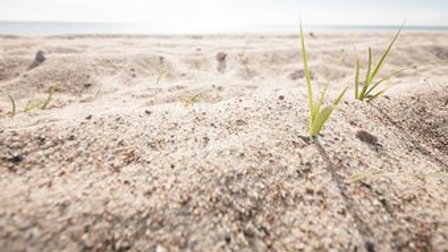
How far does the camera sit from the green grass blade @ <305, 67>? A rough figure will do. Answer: 36 cm from the camera.
